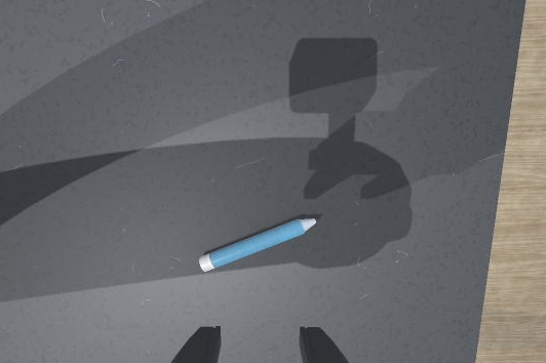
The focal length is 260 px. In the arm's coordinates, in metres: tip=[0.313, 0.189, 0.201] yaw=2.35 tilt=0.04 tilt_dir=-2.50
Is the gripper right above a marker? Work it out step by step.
Marker: at (256, 243)
Where the gripper would land: (259, 250)
Offset right in the image ≈ -0.003 m
Offset up in the image ≈ 0.010 m
Image right, in the arm's axes = (cos(yaw), sin(yaw)) = (cos(2.35), sin(2.35)) = (-0.703, 0.711)
Image up, in the arm's axes = (-sin(yaw), cos(yaw)) = (-0.711, -0.703)
Move = offset right × image right + offset up × image up = -0.003 × (-0.703, 0.711) + 0.010 × (-0.711, -0.703) = (-0.005, -0.009) m
New position = tip + move = (0.313, 0.189) + (-0.005, -0.009) = (0.308, 0.180) m
Distance to move = √((-0.005)² + (-0.009)²) = 0.010 m
Lined up (within 0.02 m)? 0.010 < 0.02, so yes
